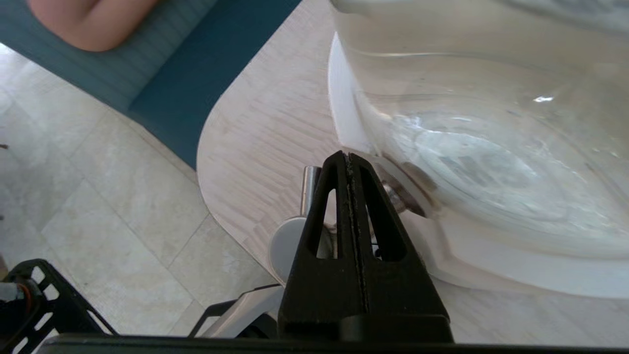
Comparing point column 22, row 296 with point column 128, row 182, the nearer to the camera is point column 22, row 296.
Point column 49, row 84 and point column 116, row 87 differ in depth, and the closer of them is point column 116, row 87.
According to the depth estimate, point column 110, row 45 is 33.7 in from the camera.
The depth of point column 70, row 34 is 30.9 in.
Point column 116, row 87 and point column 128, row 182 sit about 24.9 in from each other.
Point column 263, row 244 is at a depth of 15.5 in.
